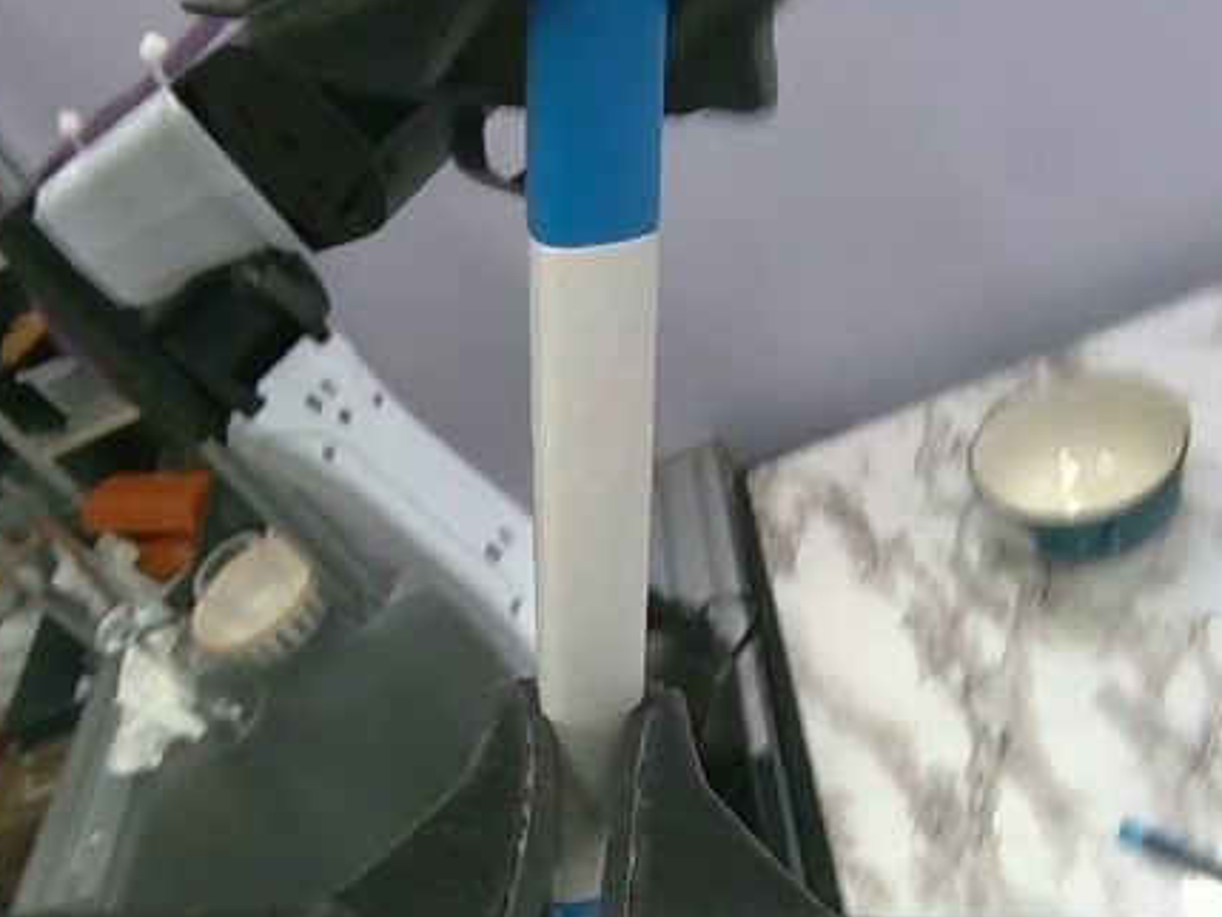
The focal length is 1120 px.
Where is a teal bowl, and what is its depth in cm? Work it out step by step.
Location: (1075, 459)
Opposite edges: (969, 467), (1183, 467)
Size in the image = 1183 - 969 = 214 px
Physical size ≈ 11.1 cm
Depth = focal length · physical size / size in the image = 1120 · 11.1 / 214 = 58.1 cm
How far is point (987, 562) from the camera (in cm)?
66.3
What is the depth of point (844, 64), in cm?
64.6
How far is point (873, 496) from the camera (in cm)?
73.8
